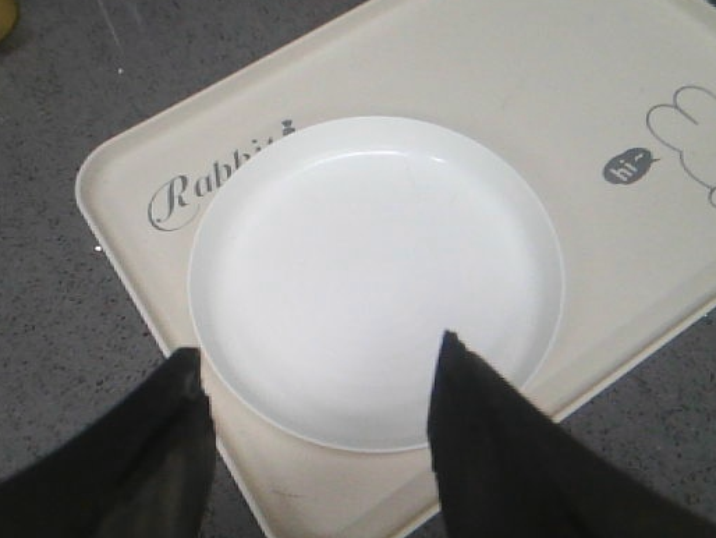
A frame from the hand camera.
[request] camera to the spot at pixel [88, 201] distance pls
(Unit: inches) Reply in plain English.
[reply] Looks like 14.8 inches.
[request] camera to the spot at pixel [465, 413] distance pls
(Unit: inches) Reply in plain English.
[reply] Looks like 4.2 inches.
[request] camera to the spot at pixel [679, 317] distance pls
(Unit: inches) Reply in plain English.
[reply] Looks like 13.3 inches.
[request] camera to the spot at pixel [389, 298] distance pls
(Unit: inches) Reply in plain English.
[reply] Looks like 13.6 inches.
